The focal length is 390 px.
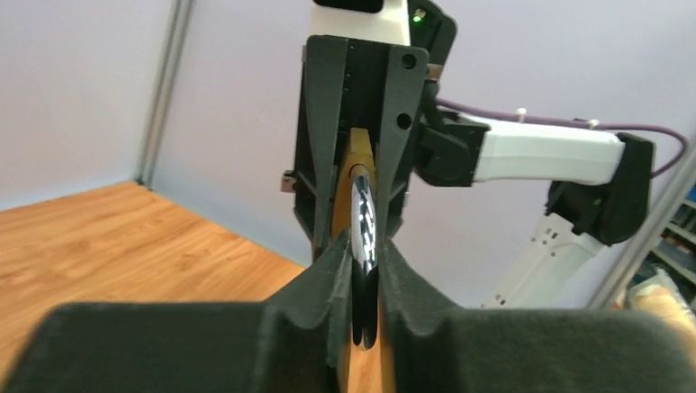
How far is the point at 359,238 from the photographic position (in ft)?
0.420

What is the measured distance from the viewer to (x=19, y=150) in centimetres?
65.2

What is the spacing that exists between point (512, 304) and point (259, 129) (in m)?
0.621

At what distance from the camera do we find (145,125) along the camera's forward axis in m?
0.895

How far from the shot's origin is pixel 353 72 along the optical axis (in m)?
0.211

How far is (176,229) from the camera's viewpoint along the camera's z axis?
77.7cm

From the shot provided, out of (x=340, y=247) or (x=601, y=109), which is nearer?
(x=340, y=247)

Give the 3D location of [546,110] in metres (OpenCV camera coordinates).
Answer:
(0.359, -0.157, 0.682)

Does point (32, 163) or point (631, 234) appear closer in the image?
point (631, 234)

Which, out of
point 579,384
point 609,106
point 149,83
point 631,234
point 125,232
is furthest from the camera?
point 149,83

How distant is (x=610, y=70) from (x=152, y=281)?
0.832 m

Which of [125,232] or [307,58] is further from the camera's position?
[125,232]

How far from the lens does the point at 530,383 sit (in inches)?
1.19

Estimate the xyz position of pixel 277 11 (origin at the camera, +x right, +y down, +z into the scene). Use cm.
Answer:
(-14.1, -37.4, 78.5)

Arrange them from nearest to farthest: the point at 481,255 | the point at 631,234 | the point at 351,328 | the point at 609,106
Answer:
1. the point at 351,328
2. the point at 631,234
3. the point at 609,106
4. the point at 481,255

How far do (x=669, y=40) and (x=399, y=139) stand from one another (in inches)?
27.21

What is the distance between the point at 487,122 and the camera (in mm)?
340

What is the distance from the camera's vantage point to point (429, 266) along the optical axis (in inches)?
32.84

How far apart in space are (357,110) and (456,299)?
72.0 cm

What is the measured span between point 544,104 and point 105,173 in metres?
0.892

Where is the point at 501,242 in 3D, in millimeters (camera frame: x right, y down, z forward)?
(316, 94, 781)

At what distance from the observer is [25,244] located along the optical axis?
1.958ft

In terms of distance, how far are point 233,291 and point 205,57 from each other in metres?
0.510
